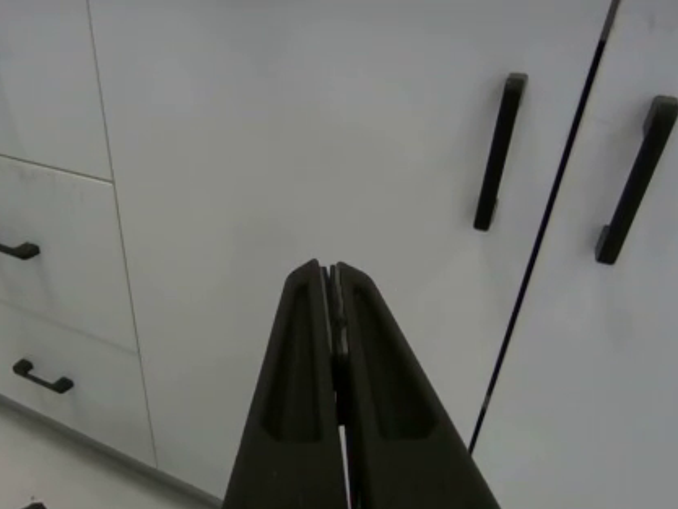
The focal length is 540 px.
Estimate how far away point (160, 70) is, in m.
0.45
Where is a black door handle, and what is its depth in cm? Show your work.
Location: (664, 108)
Opposite edges: (605, 263), (669, 96)
Span in pixels = √((669 − 605)² + (263 − 96)²) = 179 px
Real span ≈ 10.3 cm
Depth = focal length × real span / span in pixels = 540 × 10.3 / 179 = 31.1 cm
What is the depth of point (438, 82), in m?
0.36
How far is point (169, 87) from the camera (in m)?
0.45
